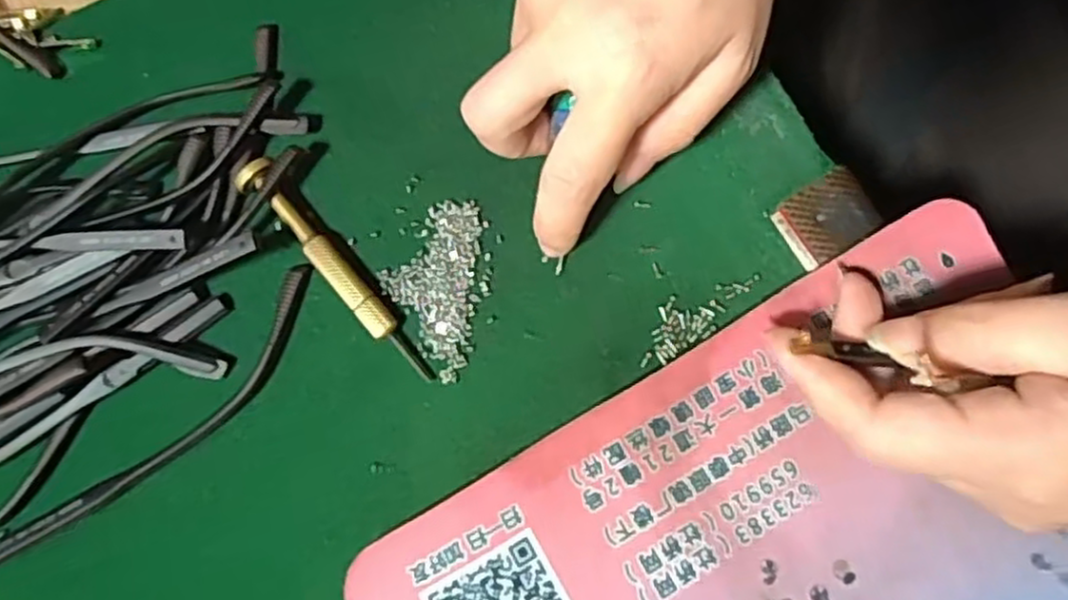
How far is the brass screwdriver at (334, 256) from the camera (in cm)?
24.7
